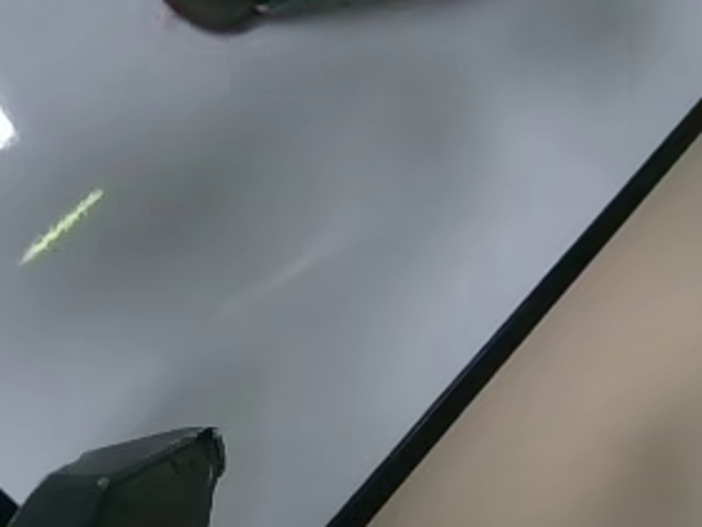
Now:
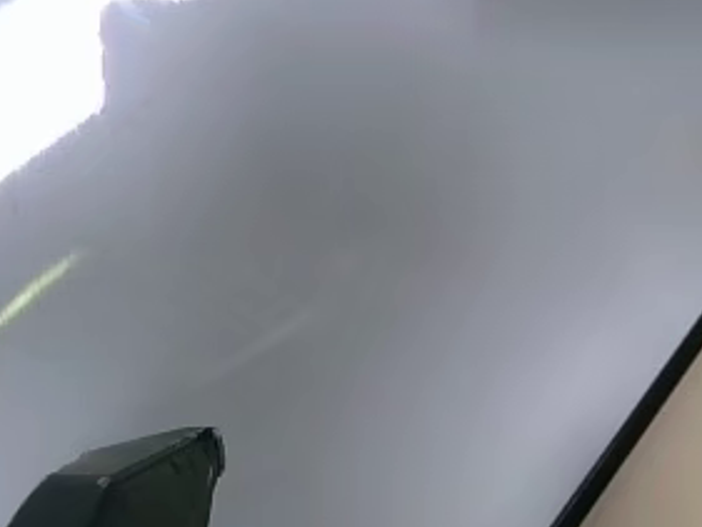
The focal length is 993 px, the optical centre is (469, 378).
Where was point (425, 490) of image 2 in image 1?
[355, 302]
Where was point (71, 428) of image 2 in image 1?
out of view
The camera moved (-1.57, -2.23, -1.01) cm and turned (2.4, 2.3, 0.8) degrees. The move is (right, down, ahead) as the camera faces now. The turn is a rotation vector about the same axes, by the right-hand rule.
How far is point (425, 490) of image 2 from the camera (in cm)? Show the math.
Match in image 1: (355, 302)
Lens distortion: small
Without the rotation = (355, 302) rotated by (-2.4, -2.3, -0.8) degrees = (314, 345)
Parallax in y = 345 - 490 = -145 px
Pixels from centre = 345 - 378 = -33 px
Depth = (focal length * move down - pixels from centre * move ahead) / parallax = (993 * (-2.23) - (-33) * (-1.01)) / (-145) = (-2214.39 - 33.33) / (-145) = -2247.72 / (-145) = 15.5 cm
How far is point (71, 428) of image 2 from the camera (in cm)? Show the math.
Match in image 1: out of view, so can't triangulate
Depth: about 12.4 cm
